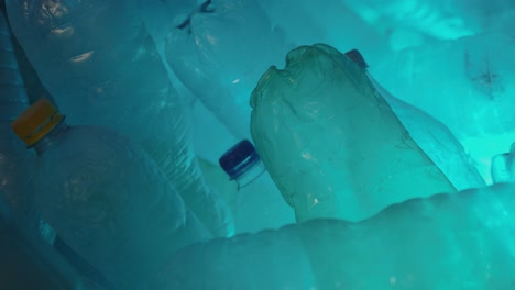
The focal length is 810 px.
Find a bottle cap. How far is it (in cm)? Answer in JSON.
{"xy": [36, 121], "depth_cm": 50.9}
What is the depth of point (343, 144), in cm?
55.1
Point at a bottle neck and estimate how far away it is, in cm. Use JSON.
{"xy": [51, 137], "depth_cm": 55.1}
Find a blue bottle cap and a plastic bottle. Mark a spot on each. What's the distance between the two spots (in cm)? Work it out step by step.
Blue bottle cap: pixel (239, 158), depth ≈ 56.9 cm
Plastic bottle: pixel (337, 138), depth ≈ 55.2 cm
Difference across the image ≈ 6.9 cm
Depth difference = 56.9 − 55.2 = 1.7 cm
Total distance = √(difference across the image² + depth difference²) = √(6.9² + 1.7²) = 7.1 cm
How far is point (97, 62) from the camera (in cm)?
62.6
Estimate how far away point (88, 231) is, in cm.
54.2
